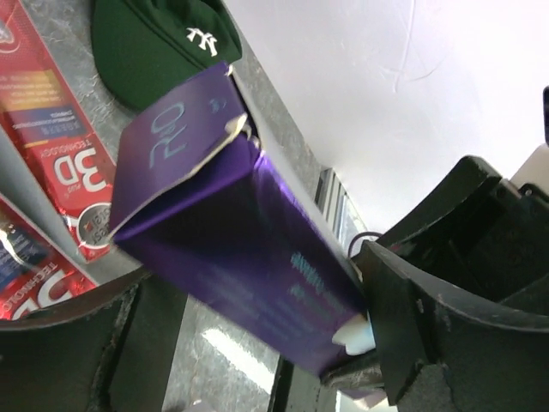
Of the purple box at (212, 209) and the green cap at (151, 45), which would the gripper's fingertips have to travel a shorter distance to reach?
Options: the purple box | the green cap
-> the purple box
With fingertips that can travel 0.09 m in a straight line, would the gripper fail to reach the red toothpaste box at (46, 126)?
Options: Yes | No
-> Yes
